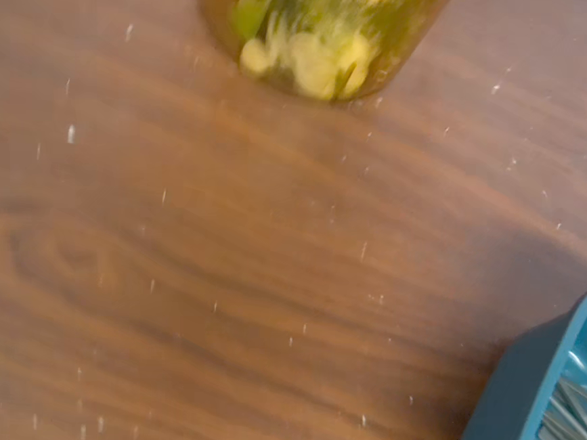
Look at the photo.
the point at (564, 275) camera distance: 30.6 cm
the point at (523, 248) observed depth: 30.6 cm
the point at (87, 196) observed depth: 24.1 cm
